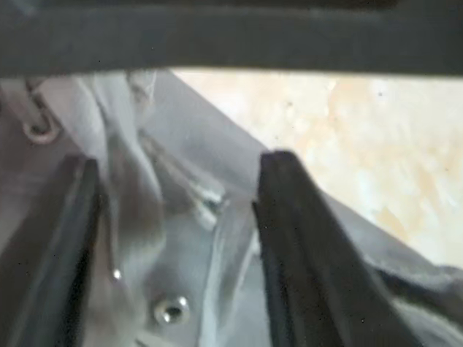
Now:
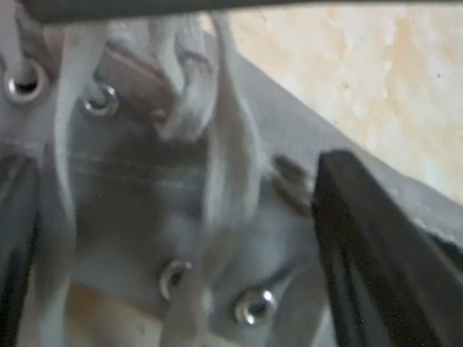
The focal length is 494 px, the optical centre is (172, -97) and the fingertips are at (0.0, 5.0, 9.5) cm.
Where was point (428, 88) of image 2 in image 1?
[369, 105]
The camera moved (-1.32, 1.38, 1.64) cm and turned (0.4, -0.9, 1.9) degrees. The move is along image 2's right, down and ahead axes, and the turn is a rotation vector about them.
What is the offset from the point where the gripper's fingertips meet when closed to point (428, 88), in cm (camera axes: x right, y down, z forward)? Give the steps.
Match in image 1: (369, 105)
Lens distortion: small
Without the rotation = (369, 105) rotated by (-0.4, 0.9, -1.9) degrees = (385, 104)
Parallax in x = 385 - 428 = -43 px
Pixels from centre = 385 - 172 = 213 px
Depth = (focal length * move right - pixels from centre * move ahead) / parallax = (494 * (-1.32) - 213 * 1.64) / (-43) = (-652.08 - 349.32) / (-43) = -1001.4 / (-43) = 23.3 cm
Right of the camera: about 12.1 cm
Down from the camera: about 8.2 cm
Offset = (right, down, depth) - fingertips = (12.1, 8.2, 23.3) - (0.0, 5.0, 9.5) = (12.1, 3.2, 13.8) cm
Would the fingertips close on that exact spot? no
